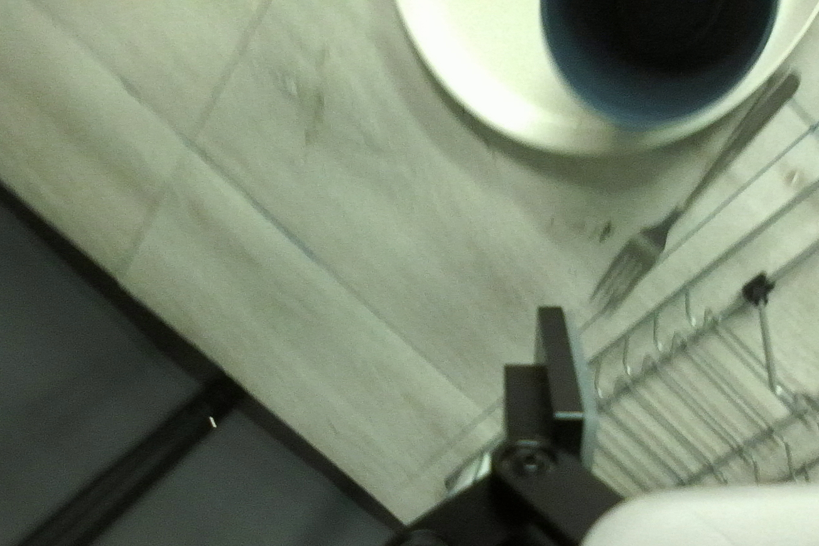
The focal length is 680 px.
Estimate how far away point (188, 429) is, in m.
0.636
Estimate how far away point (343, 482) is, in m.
0.675
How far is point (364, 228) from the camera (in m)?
0.506
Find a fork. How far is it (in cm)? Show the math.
Location: (639, 255)
Opposite edges: (598, 302), (796, 74)
Size in pixels = sqrt((796 - 598)^2 + (302 - 74)^2) = 302 px
Real size ≈ 18.5 cm
Depth = focal length * real size / size in pixels = 680 * 18.5 / 302 = 41.7 cm
